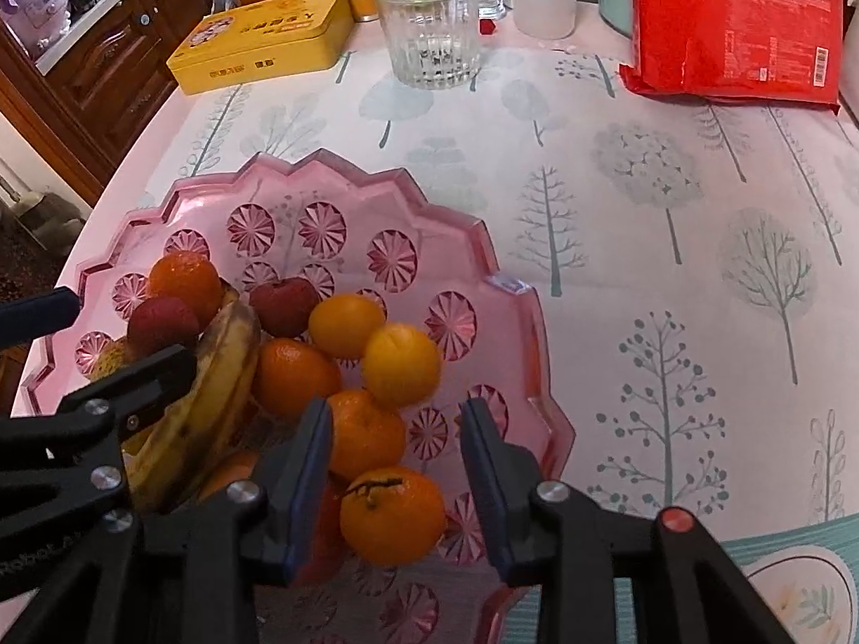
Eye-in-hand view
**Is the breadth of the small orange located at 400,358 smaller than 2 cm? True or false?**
False

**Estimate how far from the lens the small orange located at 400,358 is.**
Approximately 16.8 cm

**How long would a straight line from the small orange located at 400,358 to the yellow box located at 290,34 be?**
Approximately 32.3 cm

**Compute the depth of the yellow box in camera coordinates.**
Approximately 32.9 cm

